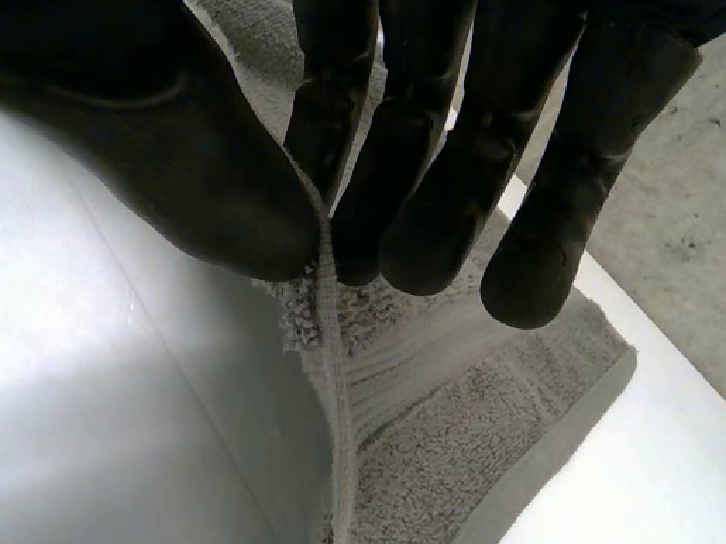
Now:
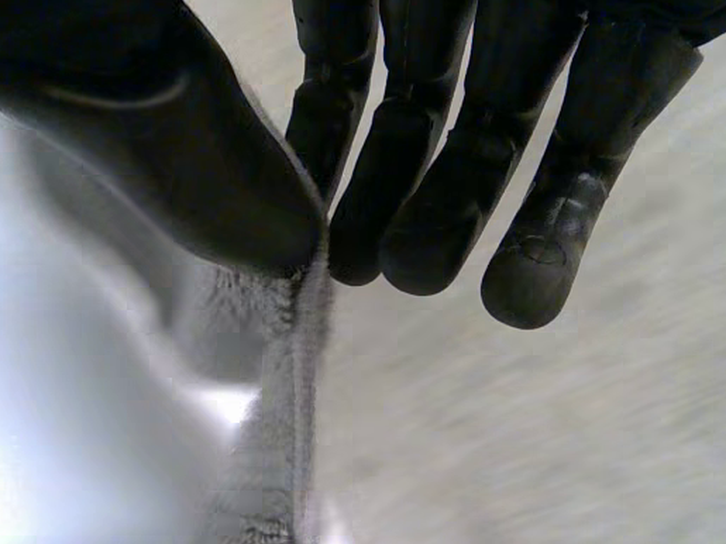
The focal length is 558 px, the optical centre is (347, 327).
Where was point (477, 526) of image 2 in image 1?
out of view
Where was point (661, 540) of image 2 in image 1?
out of view
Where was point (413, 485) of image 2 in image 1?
out of view
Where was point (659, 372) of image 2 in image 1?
out of view
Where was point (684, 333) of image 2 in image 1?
out of view
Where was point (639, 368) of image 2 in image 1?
out of view
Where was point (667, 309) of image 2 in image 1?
out of view
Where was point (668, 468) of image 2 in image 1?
out of view
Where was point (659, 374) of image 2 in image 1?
out of view
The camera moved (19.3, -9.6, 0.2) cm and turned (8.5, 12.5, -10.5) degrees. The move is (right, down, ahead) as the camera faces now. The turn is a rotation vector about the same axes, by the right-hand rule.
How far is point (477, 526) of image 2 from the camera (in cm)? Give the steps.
In image 1: out of view, so can't triangulate
Estimated depth ≈ 56.4 cm
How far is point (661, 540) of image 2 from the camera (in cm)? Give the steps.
In image 1: out of view, so can't triangulate
Estimated depth ≈ 48.7 cm
